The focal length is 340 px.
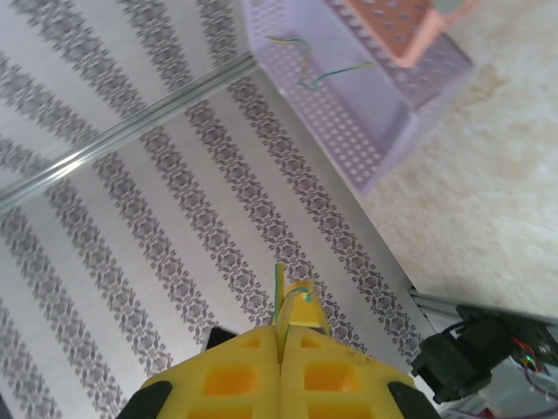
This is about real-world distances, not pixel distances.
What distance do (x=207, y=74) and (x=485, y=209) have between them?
73.7cm

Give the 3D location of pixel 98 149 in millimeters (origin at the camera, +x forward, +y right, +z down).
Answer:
(864, -459, -161)

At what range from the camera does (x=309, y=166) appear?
900 mm

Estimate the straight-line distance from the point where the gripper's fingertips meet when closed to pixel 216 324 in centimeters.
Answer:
78.8

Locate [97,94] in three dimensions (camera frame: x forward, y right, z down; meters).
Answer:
(0.732, -0.392, -0.255)

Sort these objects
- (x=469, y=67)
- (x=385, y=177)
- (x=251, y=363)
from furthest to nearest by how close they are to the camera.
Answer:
(x=385, y=177)
(x=469, y=67)
(x=251, y=363)

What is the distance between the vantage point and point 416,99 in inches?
12.03

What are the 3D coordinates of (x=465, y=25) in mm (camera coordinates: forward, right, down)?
(305, 167, -168)

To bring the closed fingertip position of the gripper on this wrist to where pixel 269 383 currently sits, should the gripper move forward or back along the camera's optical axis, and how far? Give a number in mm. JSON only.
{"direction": "back", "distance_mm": 30}

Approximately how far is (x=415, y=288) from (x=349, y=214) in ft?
0.80

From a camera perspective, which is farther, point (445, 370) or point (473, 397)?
point (473, 397)

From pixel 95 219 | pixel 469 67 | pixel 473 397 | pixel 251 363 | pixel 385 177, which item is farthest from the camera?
pixel 95 219

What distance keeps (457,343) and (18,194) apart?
1.00 meters

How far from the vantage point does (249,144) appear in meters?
0.90

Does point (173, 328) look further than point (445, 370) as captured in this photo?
Yes

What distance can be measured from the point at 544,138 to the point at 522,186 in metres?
0.07

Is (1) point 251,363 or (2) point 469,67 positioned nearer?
(1) point 251,363

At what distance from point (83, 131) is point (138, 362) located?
0.56 metres

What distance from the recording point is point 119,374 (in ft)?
2.63

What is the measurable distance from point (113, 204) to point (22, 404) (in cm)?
50.0

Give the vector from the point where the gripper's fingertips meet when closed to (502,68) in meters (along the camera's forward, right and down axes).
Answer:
(0.202, 0.194, -0.161)

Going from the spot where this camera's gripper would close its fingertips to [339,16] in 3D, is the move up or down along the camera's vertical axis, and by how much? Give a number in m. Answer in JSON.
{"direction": "up", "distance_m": 0.222}

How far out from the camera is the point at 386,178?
617 mm

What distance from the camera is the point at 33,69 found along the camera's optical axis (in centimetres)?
59.2

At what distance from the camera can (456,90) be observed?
1.161 ft

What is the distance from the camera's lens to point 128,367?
2.640 ft

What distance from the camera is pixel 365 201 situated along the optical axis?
77.6 centimetres
